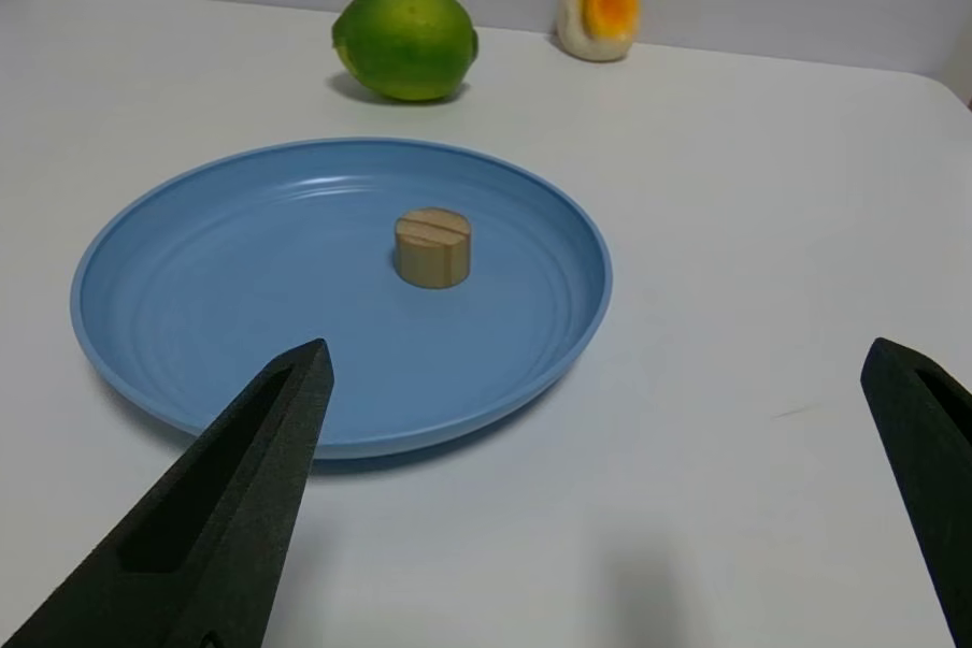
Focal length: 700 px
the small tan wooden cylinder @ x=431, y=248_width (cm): 3.1
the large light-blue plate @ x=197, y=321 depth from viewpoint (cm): 26.7
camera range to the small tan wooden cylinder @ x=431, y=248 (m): 0.281
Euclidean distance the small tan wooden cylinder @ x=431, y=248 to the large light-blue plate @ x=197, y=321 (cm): 9.4
